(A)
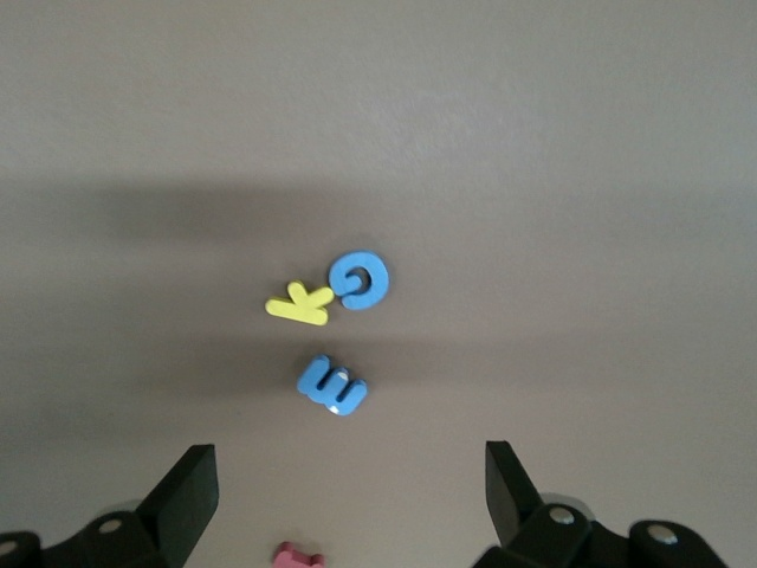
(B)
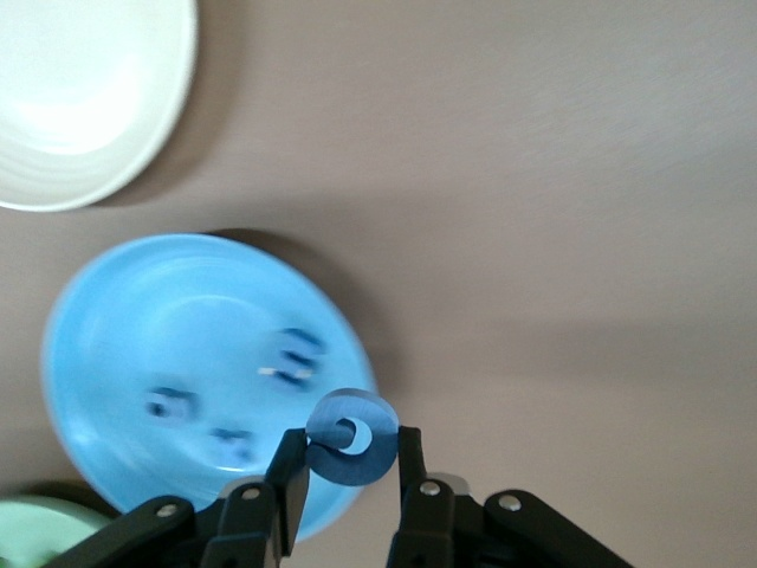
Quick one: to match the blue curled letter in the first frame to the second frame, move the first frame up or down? Down.
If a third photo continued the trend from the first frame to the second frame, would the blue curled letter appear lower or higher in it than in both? Lower.
